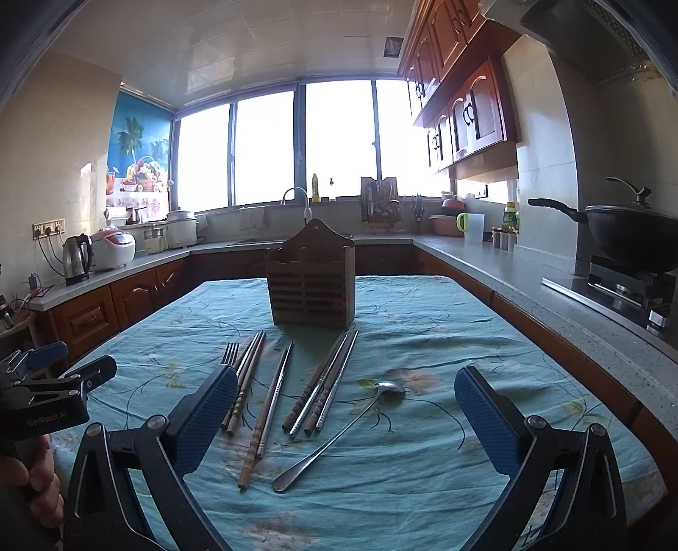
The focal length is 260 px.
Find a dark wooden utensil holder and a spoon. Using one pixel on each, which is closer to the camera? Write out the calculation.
Dark wooden utensil holder: pixel (312, 272), depth: about 42.3 cm
Spoon: pixel (290, 475), depth: about 16.5 cm
Comparison: 16.5 < 42.3
Closer: spoon
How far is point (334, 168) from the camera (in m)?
2.018
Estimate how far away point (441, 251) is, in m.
0.929
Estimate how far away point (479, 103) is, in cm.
85.1
